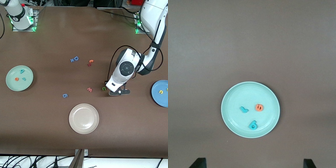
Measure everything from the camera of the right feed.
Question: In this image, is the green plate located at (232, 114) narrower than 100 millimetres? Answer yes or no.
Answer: No.

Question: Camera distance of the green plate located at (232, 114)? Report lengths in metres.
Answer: 0.578 metres.

